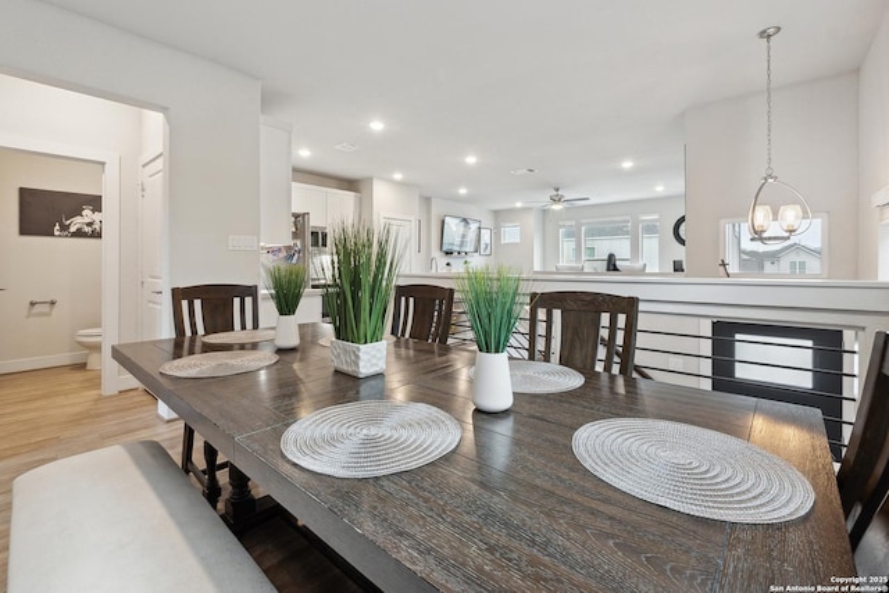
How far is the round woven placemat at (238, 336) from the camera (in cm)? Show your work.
Edge pixels: (202, 340), (274, 334)
Real size: about 32.4 cm
Apparent size = sqrt((274 - 202)^2 + (340 - 334)^2) = 72 px
Focal length: about 410 px
Distance from the camera = focal length * real size / apparent size = 410 * 32.4 / 72 = 184.5 cm
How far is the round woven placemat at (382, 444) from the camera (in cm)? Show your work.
Edge pixels: (280, 448), (462, 429)
Real size: about 34.8 cm
Apparent size = sqrt((462 - 280)^2 + (448 - 429)^2) = 183 px
Distance from the camera = focal length * real size / apparent size = 410 * 34.8 / 183 = 78.0 cm
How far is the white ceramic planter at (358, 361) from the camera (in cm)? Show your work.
Edge pixels: (331, 358), (386, 358)
Real size: about 17.0 cm
Apparent size = 386 - 331 = 55 px
Distance from the camera = focal length * real size / apparent size = 410 * 17.0 / 55 = 126.7 cm
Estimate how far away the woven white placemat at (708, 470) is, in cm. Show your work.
Edge pixels: (572, 441), (815, 500)
Real size: about 40.3 cm
Apparent size = sqrt((815 - 572)^2 + (500 - 441)^2) = 250 px
Distance from the camera = focal length * real size / apparent size = 410 * 40.3 / 250 = 66.1 cm
